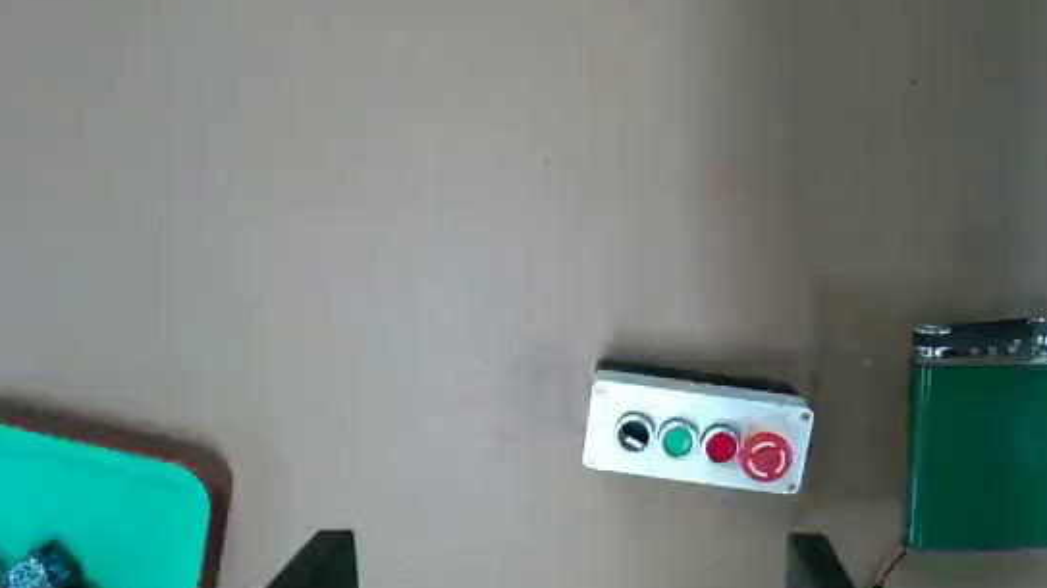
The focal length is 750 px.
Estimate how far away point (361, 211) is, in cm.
61.1
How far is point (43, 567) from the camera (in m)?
0.641
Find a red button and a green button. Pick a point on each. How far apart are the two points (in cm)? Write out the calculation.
Red button: pixel (770, 455), depth ≈ 55.3 cm
Green button: pixel (679, 438), depth ≈ 56.3 cm
Difference across the image ≈ 6.7 cm
Depth difference = 56.3 - 55.3 = 1.0 cm
Straight-line distance = √(difference across the image² + depth difference²) = √(6.7² + 1.0²) = 6.8 cm
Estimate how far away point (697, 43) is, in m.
0.588
